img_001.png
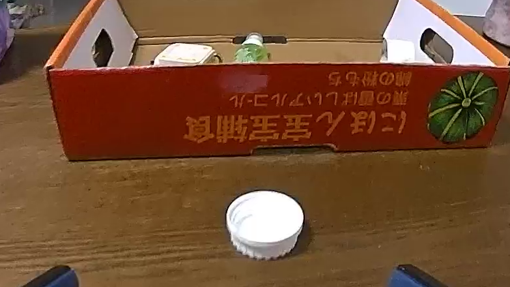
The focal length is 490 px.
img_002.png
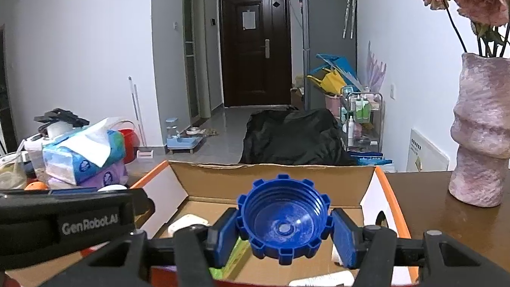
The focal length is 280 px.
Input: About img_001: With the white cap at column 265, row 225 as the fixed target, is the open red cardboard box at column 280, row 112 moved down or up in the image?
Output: Down
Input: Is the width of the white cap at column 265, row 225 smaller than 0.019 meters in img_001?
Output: No
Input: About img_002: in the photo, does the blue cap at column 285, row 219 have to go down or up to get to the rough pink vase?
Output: Up
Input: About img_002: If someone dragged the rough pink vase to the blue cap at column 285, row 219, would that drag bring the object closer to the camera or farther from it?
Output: Closer
